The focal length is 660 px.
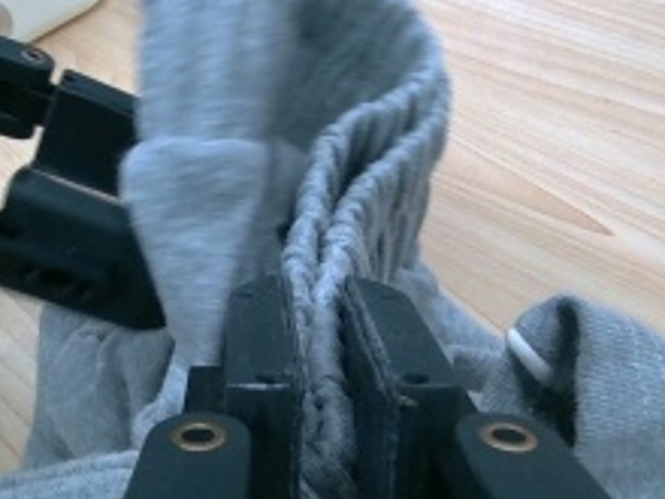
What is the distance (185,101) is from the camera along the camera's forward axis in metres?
0.10

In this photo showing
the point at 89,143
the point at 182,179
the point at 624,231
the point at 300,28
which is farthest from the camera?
the point at 624,231

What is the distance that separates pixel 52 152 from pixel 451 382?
0.368 ft

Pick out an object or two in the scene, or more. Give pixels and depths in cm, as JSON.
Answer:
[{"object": "grey garment", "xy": [327, 110], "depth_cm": 14.0}]

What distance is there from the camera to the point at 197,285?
0.331ft

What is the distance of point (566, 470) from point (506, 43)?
29.8 centimetres

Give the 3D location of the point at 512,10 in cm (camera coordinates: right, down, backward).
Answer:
(8.9, -12.0, -35.0)

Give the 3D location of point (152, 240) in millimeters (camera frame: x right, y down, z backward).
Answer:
(-28, -1, -98)

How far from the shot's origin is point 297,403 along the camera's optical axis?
0.08 metres

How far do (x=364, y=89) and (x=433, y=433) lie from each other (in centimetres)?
8.5

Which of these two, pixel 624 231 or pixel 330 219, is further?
pixel 624 231

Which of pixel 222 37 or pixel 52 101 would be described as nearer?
pixel 222 37

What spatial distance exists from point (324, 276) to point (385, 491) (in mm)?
40

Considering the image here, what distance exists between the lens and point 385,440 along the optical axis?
7.8 centimetres

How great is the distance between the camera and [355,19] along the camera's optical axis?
13.3 centimetres

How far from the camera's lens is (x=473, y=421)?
74 millimetres

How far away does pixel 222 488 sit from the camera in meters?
0.06

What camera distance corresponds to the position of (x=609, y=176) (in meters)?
0.27
